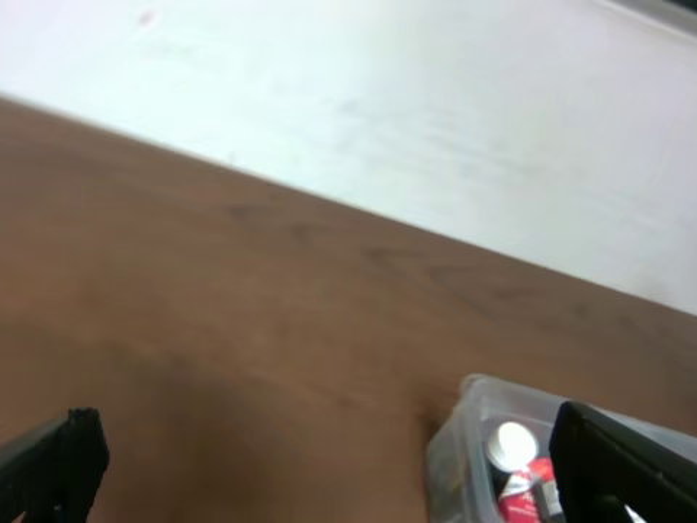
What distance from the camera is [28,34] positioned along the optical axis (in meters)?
0.571

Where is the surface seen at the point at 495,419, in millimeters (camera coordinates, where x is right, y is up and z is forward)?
(130, -140, 426)

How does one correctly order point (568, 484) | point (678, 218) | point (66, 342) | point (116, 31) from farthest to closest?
point (678, 218) → point (116, 31) → point (66, 342) → point (568, 484)

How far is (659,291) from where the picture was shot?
81.5 cm

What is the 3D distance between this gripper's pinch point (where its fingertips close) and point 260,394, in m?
0.354

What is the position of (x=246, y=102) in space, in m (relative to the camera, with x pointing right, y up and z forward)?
(-0.138, 0.213, 0.623)

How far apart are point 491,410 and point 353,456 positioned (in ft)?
0.419

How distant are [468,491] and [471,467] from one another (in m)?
0.023

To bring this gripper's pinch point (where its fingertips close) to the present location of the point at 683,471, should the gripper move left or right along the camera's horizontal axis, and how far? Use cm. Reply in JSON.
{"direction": "right", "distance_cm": 5.3}

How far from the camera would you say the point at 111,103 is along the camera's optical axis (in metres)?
0.628

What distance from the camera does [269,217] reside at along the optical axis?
2.081ft

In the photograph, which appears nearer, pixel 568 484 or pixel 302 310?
pixel 568 484

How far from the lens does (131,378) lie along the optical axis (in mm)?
396

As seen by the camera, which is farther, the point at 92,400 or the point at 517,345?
the point at 517,345

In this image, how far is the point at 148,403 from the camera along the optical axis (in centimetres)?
38.5

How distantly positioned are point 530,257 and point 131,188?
605 millimetres

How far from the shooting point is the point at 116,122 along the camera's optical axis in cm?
64.5

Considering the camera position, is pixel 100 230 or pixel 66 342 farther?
pixel 100 230

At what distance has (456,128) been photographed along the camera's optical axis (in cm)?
64.1

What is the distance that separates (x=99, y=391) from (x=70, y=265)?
0.153m

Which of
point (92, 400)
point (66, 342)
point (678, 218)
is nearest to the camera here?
point (92, 400)

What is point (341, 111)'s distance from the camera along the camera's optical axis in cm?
62.8

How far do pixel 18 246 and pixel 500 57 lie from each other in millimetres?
582

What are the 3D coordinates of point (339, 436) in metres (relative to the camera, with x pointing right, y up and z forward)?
(-0.009, -0.159, 0.427)

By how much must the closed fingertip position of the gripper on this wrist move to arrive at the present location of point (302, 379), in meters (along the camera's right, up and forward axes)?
(-0.038, -0.081, 0.364)

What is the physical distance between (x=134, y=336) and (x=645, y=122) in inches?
26.22

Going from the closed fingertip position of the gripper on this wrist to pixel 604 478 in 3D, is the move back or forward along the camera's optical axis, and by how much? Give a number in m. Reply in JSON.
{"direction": "back", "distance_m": 0.024}
